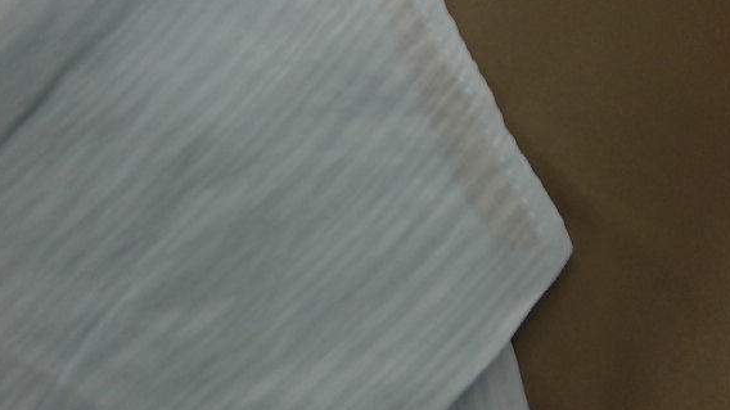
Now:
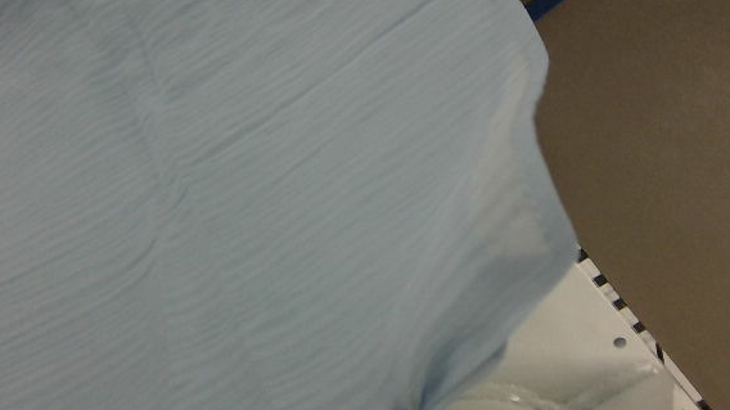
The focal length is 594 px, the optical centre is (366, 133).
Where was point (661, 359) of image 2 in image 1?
out of view
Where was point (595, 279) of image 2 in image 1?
out of view
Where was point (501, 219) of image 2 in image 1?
out of view
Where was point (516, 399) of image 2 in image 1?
out of view
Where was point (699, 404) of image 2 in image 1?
out of view
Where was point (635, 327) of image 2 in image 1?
out of view
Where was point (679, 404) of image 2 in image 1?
out of view
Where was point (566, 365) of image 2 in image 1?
out of view
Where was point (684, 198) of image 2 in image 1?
out of view
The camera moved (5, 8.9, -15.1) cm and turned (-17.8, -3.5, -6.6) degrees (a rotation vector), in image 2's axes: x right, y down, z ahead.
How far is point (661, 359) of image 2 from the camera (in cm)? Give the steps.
Same point in image 1: out of view, so can't triangulate
Depth by eye ≈ 34.2 cm
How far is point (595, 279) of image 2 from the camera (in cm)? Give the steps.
Same point in image 1: out of view, so can't triangulate
Depth by eye ≈ 33.2 cm
